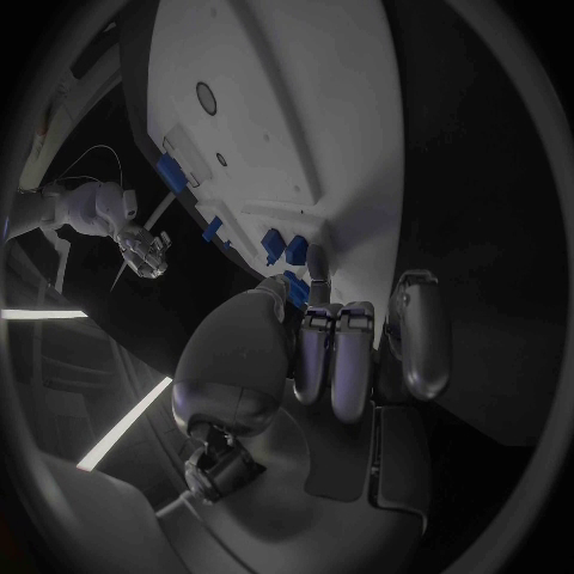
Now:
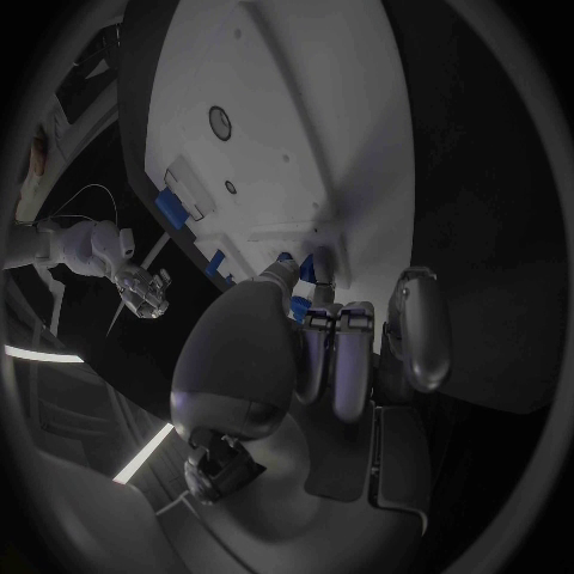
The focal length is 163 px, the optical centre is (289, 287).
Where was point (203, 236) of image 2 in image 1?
[203, 200]
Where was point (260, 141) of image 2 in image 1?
[242, 119]
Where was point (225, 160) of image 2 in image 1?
[214, 134]
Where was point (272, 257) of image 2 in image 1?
[263, 231]
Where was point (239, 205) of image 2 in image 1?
[230, 177]
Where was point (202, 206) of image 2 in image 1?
[199, 173]
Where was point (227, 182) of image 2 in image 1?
[218, 154]
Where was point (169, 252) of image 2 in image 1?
[174, 210]
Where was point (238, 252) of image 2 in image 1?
[234, 220]
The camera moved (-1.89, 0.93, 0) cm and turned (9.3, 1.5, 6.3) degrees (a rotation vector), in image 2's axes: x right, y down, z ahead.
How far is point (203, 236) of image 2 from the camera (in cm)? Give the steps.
Match in image 1: (203, 200)
Lens distortion: too large to triangulate
Estimated depth ≈ 29.1 cm
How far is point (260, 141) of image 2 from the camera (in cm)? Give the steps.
Match in image 1: (242, 119)
Lens distortion: too large to triangulate
Estimated depth ≈ 8.4 cm
